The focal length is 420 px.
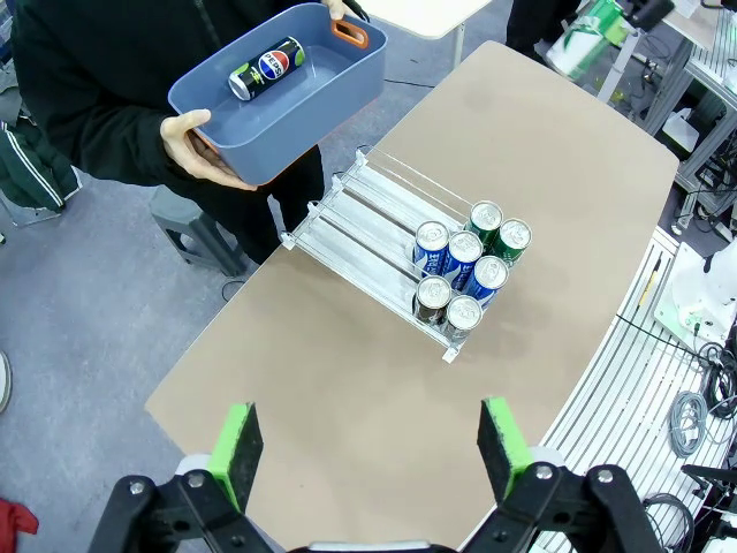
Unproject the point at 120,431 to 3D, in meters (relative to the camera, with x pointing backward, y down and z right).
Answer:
(-1.498, 0.671, -1.101)

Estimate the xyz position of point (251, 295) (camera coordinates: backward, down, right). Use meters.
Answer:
(-0.748, 0.031, -0.222)

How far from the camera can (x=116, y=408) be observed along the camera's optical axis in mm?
1534

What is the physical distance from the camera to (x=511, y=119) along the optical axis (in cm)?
85.2

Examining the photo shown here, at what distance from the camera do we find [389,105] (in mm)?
2019

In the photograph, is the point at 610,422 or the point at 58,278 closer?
the point at 610,422

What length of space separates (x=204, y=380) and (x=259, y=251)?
597 millimetres

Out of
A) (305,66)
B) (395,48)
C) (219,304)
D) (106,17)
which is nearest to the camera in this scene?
(106,17)

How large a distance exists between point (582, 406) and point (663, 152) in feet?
2.129

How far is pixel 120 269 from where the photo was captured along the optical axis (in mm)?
1763

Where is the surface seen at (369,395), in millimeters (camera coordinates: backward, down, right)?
(-678, 197, -3)

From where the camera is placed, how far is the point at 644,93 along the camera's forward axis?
199.4cm

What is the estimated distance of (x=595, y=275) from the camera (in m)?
0.724

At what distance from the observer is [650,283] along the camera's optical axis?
846 mm

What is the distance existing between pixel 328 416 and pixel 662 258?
882 mm

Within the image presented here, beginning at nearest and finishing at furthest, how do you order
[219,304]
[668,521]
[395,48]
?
[668,521] → [219,304] → [395,48]

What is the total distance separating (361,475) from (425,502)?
0.118 metres

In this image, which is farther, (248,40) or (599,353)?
(599,353)

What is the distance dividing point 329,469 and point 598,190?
2.516ft

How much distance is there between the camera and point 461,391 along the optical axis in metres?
0.672

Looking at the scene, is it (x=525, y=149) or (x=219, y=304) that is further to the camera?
(x=219, y=304)

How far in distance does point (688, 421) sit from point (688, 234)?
1407mm

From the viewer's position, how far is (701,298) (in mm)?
721
